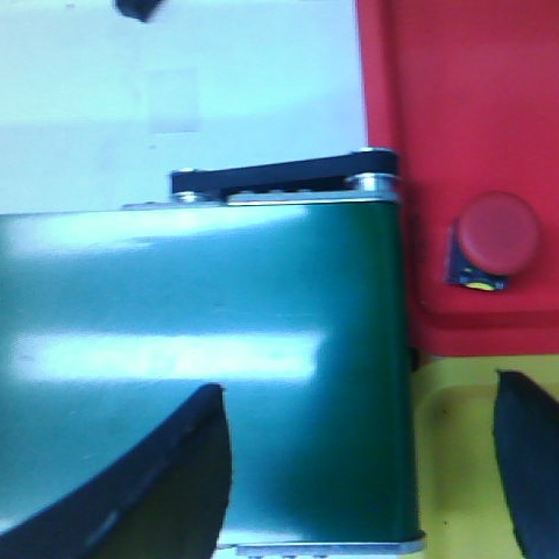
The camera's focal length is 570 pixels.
Set the gripper width for the red button @ (x=496, y=226): how wide is it?
Options: 6 cm | 4 cm
4 cm
I want to know how far the red button @ (x=496, y=226) is from the camera.
Options: 13 cm | 26 cm
26 cm
